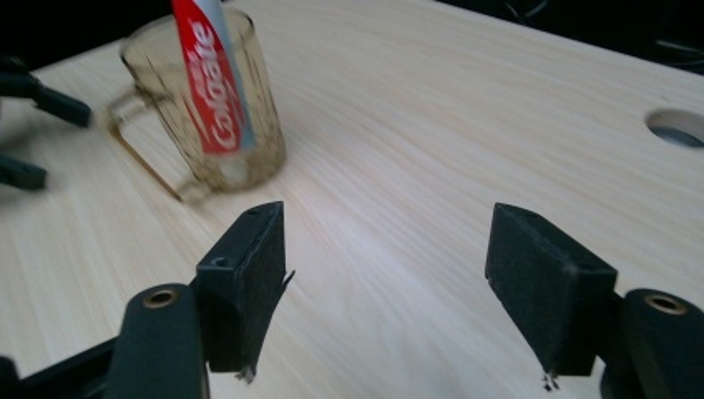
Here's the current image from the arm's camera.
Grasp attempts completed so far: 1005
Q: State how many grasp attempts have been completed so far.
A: 1005 grasp attempts
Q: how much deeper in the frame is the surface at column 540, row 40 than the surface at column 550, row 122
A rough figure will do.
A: 3 in
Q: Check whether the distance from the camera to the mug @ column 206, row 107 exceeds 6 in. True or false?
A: True
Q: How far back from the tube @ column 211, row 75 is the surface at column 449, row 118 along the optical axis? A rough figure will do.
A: 4 in
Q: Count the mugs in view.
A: There is one mug in view.
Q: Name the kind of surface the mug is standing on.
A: The mug is standing on a light wood-look tabletop.
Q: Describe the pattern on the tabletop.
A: The tabletop has a pale, streaky wood-grain pattern.
